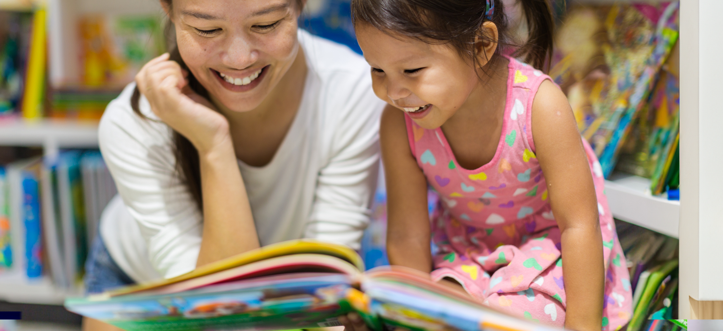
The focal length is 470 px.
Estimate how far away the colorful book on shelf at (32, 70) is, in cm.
136.5
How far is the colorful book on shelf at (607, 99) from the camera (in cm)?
94.6
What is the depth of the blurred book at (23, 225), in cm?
135.0
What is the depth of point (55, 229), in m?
1.35
